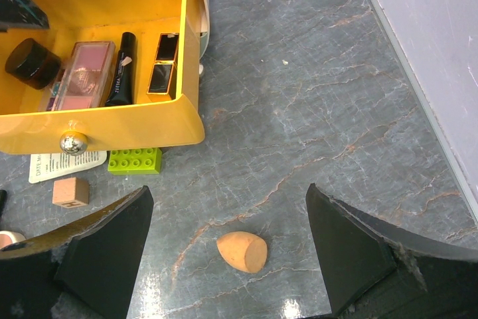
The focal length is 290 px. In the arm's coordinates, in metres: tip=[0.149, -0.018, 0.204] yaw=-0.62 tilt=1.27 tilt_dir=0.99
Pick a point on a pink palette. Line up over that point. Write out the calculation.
Pink palette: pixel (85, 78)
Where the gripper would land: (250, 234)
Error right in the picture: about -0.163 m
Error up in the picture: about 0.151 m
Picture right, in the arm's axes = (cos(yaw), sin(yaw)) = (cos(-0.62), sin(-0.62)) = (0.814, -0.581)
Picture up, in the arm's axes = (-sin(yaw), cos(yaw)) = (0.581, 0.814)
Move = error right * picture right + error up * picture up = -0.163 * (0.814, -0.581) + 0.151 * (0.581, 0.814) = (-0.045, 0.218) m
New position = tip + move = (0.149, -0.018) + (-0.045, 0.218) = (0.104, 0.200) m
Distance to move = sqrt((-0.045)^2 + 0.218^2) = 0.223 m
Already lined up (within 0.02 m)? 0.223 >= 0.02, so no
